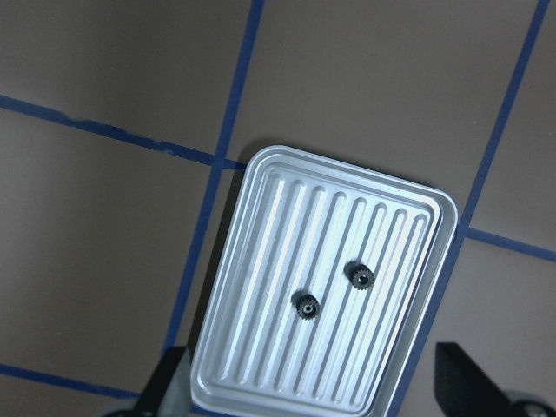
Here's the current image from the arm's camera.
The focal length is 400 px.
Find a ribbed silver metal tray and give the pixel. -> [278, 217]
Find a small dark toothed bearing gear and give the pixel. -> [307, 307]
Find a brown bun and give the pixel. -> This image doesn't seem to have a brown bun in it.
